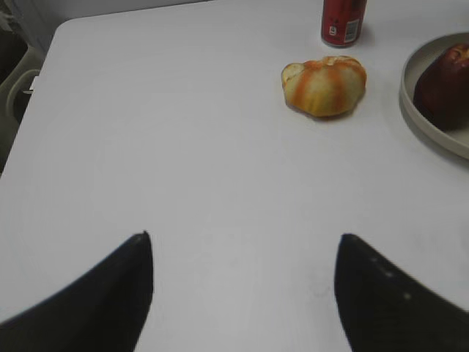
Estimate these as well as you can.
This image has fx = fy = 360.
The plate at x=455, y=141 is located 13 inches from the end effector's fingertips.
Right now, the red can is 17 inches from the gripper tips.
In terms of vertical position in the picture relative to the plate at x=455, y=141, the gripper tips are further down.
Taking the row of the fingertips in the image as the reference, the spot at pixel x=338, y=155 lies above it.
